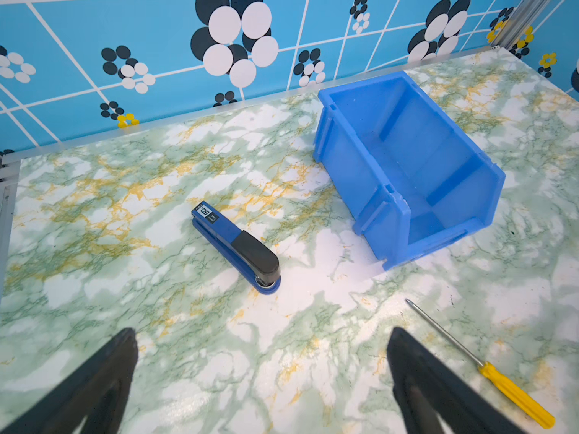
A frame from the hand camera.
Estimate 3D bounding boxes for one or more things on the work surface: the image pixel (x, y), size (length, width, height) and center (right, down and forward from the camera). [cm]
- yellow screwdriver: [527, 404], [17.5, 1.8, 1.6], [20.5, 15.2, 34.6] cm
- blue stapler: [255, 261], [14.0, 3.3, 5.8], [-7.1, 3.5, 33.5] cm
- blue plastic bin: [412, 182], [23.4, 16.5, 11.1], [14.5, -6.9, 39.5] cm

